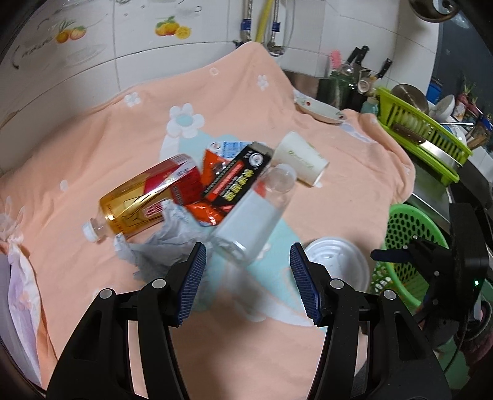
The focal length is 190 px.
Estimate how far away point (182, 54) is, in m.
0.344
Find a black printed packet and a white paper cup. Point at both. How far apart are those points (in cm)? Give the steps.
Black printed packet: pixel (237, 178), depth ~ 24.6 cm
White paper cup: pixel (295, 152), depth ~ 29.4 cm
Offset across the image ~ 10.3 cm
Depth offset = 29.4 - 24.6 = 4.8 cm
Distance = sqrt(offset across the image**2 + depth offset**2) = sqrt(10.3**2 + 4.8**2) = 11.4 cm
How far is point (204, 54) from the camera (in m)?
0.389
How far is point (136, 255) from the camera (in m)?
0.153
